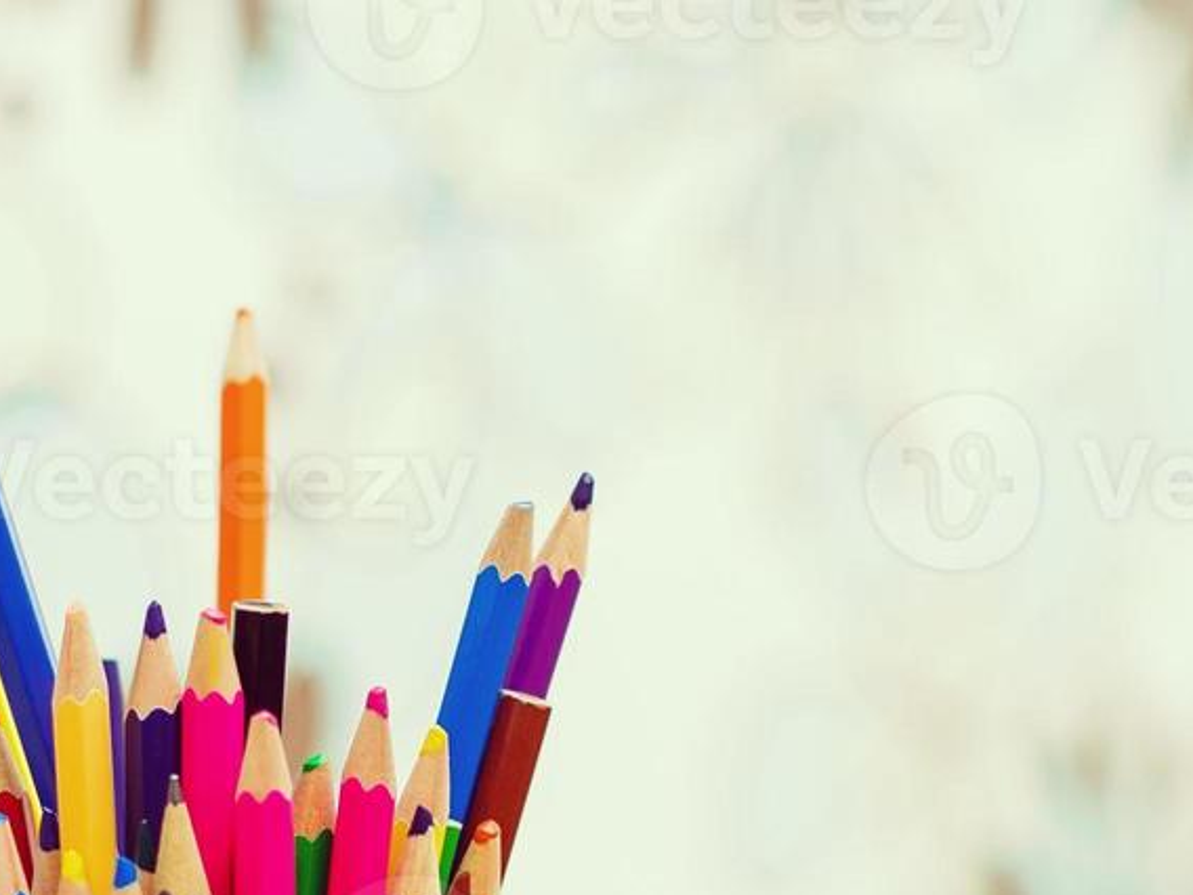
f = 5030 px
Could you work out the distance between the yellow colored pencil located at (85, 753) and the orange colored pencil located at (242, 467)?
(1) 2.1 inches
(2) 4.0 inches

(1) 2.1 inches

Could you estimate how far the yellow colored pencil located at (85, 753) is from the camera?
(1) 17.0 inches
(2) 24.0 inches

(2) 24.0 inches

